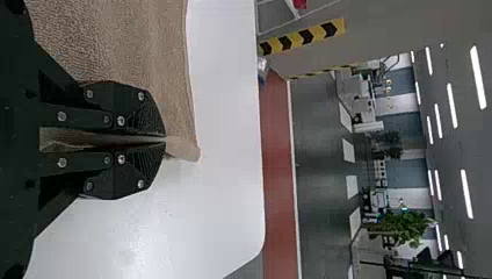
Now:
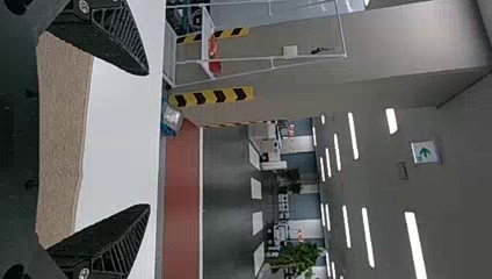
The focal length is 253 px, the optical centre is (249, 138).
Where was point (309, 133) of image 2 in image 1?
[410, 90]
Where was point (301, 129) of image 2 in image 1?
[400, 85]
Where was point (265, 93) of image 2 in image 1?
[359, 23]
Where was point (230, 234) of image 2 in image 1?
[323, 193]
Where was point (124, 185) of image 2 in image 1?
[222, 27]
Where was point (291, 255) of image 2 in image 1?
[392, 222]
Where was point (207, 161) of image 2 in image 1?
[296, 116]
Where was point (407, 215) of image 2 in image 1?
out of view
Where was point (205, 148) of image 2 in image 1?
[294, 103]
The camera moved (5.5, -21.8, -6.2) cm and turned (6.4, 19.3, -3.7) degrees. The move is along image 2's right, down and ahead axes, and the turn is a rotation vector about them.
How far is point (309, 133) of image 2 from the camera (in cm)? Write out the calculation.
Same point in image 1: (410, 90)
Lens distortion: small
Without the rotation = (410, 90) rotated by (-6.4, -19.3, 3.7) degrees = (308, 130)
Shift in y = 130 - 133 = -3 px, too small to triangulate
Depth by eye: about 1456.2 cm
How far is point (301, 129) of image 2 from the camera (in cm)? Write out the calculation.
Same point in image 1: (400, 85)
Lens distortion: small
Without the rotation = (400, 85) rotated by (-6.4, -19.3, 3.7) degrees = (301, 125)
Shift in y = 125 - 129 = -4 px, too small to triangulate
Depth by eye: about 1461.0 cm
